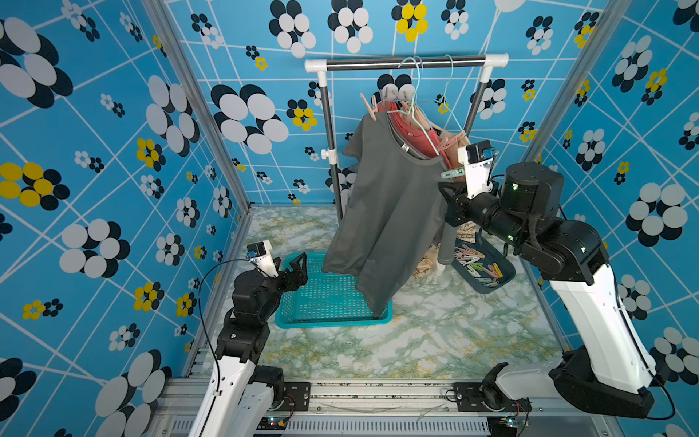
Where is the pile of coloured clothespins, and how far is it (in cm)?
(489, 275), 99.9 cm
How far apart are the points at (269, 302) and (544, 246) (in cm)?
52.5
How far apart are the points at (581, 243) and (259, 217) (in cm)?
111.7
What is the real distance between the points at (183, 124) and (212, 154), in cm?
18.9
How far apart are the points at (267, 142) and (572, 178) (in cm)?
106.7
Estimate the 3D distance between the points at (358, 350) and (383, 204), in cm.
46.1
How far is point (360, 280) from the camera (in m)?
0.917
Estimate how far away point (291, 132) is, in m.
0.997
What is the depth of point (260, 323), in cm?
54.6
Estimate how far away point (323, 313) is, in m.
0.912
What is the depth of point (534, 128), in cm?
97.1
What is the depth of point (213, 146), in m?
0.992
